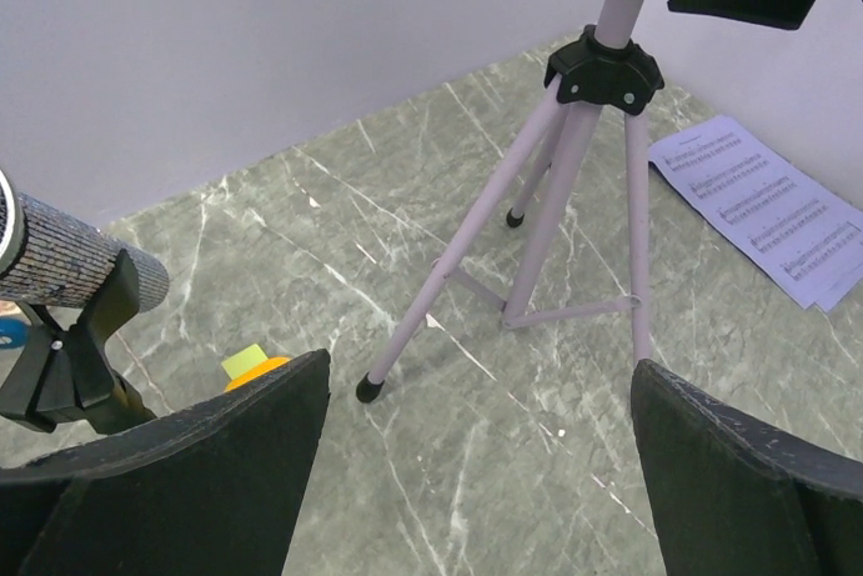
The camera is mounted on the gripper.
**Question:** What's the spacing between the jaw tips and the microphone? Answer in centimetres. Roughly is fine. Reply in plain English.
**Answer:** Distance from the claw tips to the microphone is estimated at 16 cm.

